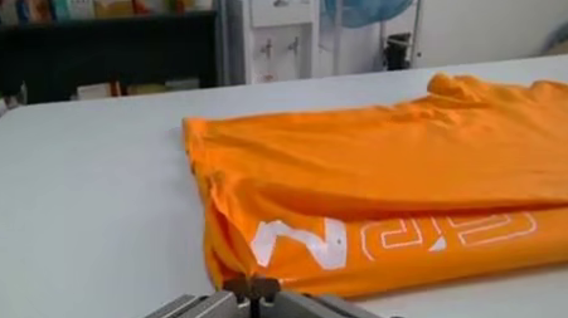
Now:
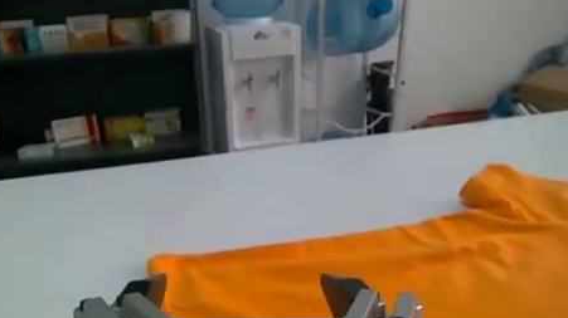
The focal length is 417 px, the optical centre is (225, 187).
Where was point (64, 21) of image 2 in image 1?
out of view
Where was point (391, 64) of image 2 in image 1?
[407, 36]
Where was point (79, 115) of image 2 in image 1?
[104, 82]
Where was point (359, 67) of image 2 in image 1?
[376, 40]
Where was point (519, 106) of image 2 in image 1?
hidden
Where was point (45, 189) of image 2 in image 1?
[90, 108]
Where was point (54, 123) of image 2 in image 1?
[80, 89]
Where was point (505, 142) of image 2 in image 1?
[509, 76]
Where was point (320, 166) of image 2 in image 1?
[336, 92]
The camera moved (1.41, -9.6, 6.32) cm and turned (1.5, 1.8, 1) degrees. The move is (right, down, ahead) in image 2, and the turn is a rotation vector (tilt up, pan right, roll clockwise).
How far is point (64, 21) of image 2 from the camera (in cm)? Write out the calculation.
Match in image 1: out of view, so can't triangulate
Depth by eye ≈ 160.4 cm
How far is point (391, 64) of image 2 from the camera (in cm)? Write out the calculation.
Match in image 1: (407, 36)
Lens distortion: small
Corrected for the turn = (407, 36) rotated by (-1.5, -1.8, -1) degrees = (388, 47)
Shift in y = 47 - 64 = -17 px
Pixels from centre = 47 - 187 = -140 px
Depth = (focal length * move down - pixels from centre * move ahead) / shift = (417 * (-9.6) - (-140) * 6.32) / (-17) = (-4003.2 - (-884.8)) / (-17) = -3118.4 / (-17) = 183.4 cm
